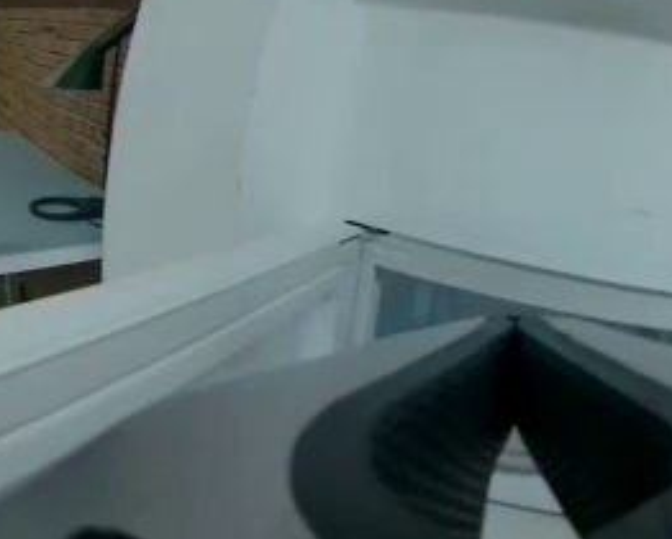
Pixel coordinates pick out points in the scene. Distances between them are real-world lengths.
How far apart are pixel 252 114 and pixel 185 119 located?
15.4 centimetres

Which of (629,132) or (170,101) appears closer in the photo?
(629,132)

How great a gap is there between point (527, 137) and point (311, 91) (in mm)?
379

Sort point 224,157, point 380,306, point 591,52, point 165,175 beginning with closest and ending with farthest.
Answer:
1. point 380,306
2. point 591,52
3. point 224,157
4. point 165,175

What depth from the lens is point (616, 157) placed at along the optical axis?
464mm

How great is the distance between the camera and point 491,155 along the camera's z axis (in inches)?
22.48

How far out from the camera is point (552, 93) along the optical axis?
0.49m

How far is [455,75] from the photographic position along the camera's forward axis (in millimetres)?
570

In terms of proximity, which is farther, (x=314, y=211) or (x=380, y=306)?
(x=314, y=211)

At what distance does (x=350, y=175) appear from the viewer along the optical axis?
0.72 metres

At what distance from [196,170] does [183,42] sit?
8.91 inches

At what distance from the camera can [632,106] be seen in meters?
0.43

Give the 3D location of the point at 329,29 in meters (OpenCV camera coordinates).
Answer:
(-0.040, -0.405, 0.619)

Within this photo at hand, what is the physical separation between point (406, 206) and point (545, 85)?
315 millimetres

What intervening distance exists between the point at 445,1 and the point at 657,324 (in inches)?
23.91

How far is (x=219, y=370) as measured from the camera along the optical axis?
22.8cm

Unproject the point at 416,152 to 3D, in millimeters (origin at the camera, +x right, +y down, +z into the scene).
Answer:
(128, -194, 639)

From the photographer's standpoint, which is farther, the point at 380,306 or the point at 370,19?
the point at 370,19

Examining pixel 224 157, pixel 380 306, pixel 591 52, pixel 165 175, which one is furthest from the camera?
pixel 165 175

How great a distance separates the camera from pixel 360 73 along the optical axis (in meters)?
0.66

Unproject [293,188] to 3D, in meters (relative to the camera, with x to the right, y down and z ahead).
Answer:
(-0.076, -0.135, 0.703)

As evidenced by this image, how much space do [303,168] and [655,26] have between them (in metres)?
0.66

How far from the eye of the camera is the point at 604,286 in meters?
0.25
